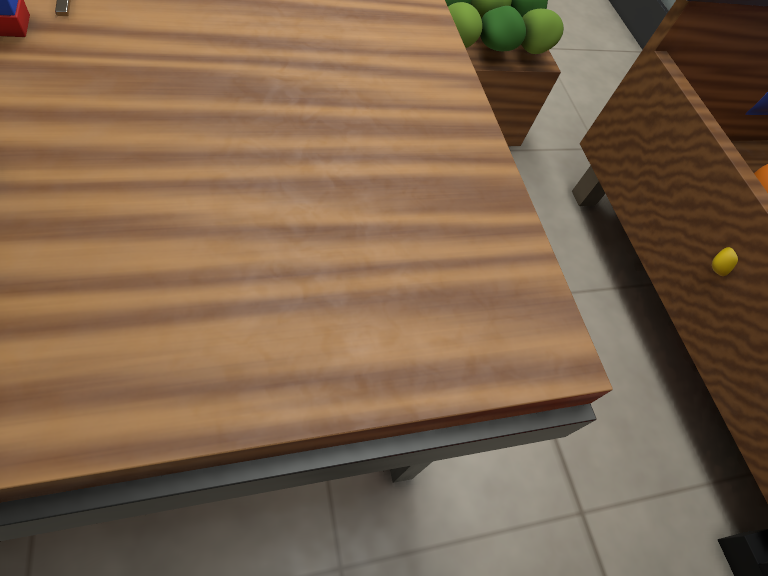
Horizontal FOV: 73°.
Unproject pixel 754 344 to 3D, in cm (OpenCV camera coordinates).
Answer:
(83.6, 12.7, 116.7)

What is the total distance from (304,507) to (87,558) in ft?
1.434

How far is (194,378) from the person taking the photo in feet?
1.671

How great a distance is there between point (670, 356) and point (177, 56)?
151.0 centimetres

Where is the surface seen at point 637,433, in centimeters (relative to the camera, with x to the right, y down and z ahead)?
(68.7, 39.4, 140.2)

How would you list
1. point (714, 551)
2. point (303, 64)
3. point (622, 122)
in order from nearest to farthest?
1. point (303, 64)
2. point (714, 551)
3. point (622, 122)

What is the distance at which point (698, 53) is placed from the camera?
140.6 cm

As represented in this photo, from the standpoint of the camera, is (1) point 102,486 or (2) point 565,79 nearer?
(1) point 102,486

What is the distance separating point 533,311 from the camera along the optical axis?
0.624 metres

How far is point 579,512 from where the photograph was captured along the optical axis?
4.151 feet

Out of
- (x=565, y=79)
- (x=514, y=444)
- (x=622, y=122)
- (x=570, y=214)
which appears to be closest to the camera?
(x=514, y=444)

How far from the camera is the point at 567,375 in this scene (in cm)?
58.8

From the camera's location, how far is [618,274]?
1680 millimetres

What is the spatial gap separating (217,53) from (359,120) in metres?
0.233

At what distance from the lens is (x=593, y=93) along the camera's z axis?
2.164 m

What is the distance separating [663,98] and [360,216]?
1111mm

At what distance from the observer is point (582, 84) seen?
2.182 m

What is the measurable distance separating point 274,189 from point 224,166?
2.77 inches

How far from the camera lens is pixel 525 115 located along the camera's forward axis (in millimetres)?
1776

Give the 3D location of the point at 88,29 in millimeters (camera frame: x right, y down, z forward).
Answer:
(-417, -365, 731)

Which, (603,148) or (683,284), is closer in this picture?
(683,284)

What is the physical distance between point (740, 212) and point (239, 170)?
3.668 ft

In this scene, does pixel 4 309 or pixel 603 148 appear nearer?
pixel 4 309
